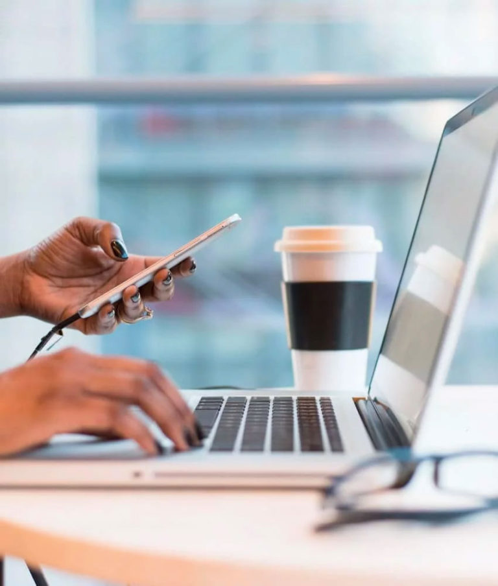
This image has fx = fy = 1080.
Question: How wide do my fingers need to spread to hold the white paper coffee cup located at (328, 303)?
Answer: Around 0.078 m across.

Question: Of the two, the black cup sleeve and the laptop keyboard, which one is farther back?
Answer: The black cup sleeve.

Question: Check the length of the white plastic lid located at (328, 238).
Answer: It comes to about 0.092 m.

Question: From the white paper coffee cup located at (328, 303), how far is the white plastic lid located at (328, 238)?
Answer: Roughly 0.057 m.

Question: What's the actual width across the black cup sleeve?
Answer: Roughly 0.076 m.

